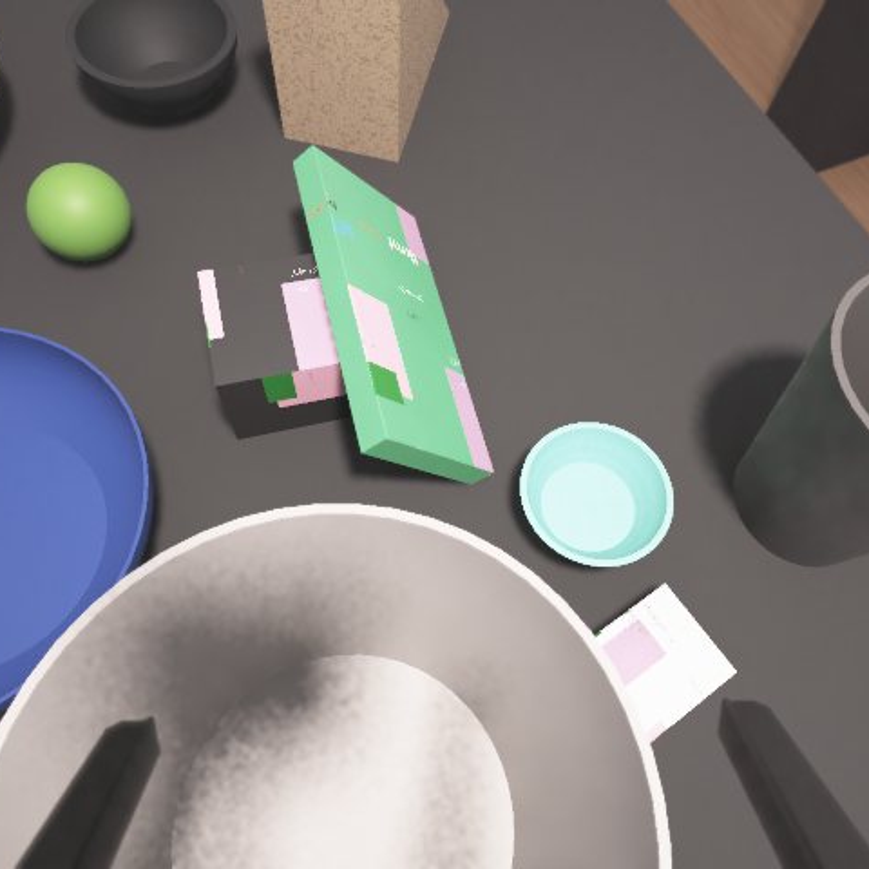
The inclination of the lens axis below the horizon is 64°.
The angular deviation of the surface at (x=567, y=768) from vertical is 13°.
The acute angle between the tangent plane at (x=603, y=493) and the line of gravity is 90°.
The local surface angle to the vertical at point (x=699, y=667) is 90°.
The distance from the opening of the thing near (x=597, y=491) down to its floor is 1.6 cm.
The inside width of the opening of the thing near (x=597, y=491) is 5.6 cm.
